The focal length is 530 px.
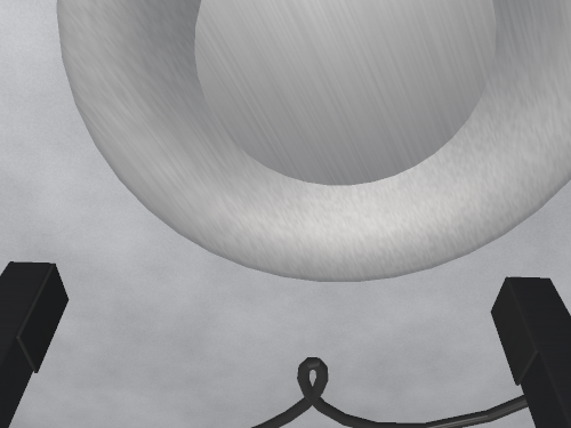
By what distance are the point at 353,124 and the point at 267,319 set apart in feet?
0.36

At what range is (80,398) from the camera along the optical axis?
299 mm

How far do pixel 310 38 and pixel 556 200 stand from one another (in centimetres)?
11.6

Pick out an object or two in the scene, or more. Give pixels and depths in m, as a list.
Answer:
- plate (350, 82): 0.173 m

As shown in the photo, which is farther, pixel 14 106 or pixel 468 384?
pixel 468 384

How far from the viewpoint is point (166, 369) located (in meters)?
0.28

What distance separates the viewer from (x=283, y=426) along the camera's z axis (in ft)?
1.01

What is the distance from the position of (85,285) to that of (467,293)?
0.569 ft

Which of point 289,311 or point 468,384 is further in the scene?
point 468,384

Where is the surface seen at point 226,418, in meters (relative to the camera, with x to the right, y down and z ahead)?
(-0.034, 0.117, 0.304)

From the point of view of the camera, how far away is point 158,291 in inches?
9.59

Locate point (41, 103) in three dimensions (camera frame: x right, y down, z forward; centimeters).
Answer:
(-8.6, -3.9, 18.8)

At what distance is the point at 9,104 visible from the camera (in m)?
0.19

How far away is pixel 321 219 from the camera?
0.20m

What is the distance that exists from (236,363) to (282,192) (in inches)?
4.57

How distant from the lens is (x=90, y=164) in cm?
20.3

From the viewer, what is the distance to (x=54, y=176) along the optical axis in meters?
0.21
